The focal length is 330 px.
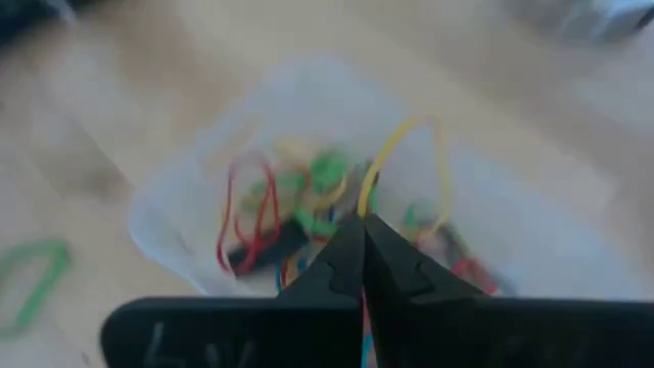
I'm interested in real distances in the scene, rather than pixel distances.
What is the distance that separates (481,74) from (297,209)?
0.187 m

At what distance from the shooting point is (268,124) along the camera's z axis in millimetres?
266

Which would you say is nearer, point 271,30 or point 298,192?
point 298,192

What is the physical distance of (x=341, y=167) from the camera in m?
0.219

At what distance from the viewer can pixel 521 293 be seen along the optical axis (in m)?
0.205

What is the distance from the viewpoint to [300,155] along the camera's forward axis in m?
0.253

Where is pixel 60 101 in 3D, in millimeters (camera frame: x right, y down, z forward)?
(-233, -72, 290)

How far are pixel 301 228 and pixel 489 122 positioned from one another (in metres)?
0.165

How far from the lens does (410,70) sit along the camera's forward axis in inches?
10.79

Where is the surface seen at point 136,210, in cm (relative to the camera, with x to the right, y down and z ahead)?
(-14.1, 2.0, 24.7)

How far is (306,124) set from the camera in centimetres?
26.3

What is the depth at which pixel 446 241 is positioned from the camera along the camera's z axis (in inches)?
8.51

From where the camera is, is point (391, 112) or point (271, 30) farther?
point (271, 30)

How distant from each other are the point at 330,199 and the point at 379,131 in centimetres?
8.0

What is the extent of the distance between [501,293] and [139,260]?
0.795ft

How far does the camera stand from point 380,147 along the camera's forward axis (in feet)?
0.820

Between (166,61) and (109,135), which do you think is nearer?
(109,135)
